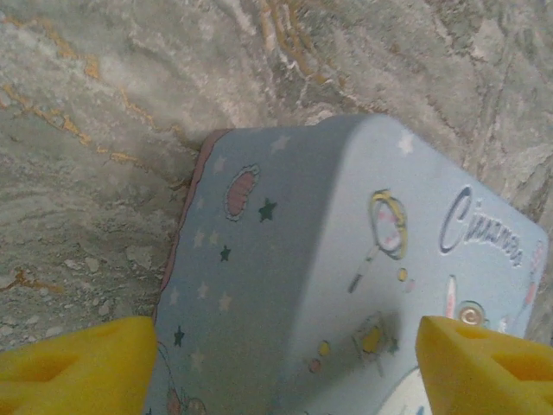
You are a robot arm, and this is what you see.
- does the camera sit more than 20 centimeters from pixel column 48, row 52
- Nope
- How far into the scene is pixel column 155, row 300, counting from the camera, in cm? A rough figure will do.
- 13 centimeters
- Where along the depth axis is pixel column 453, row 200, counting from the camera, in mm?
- 103 millimeters
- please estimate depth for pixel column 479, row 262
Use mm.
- 124 millimeters
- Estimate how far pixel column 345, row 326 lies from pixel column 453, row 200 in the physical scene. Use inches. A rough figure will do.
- 2 inches
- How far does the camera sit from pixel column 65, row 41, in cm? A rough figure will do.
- 10 centimeters
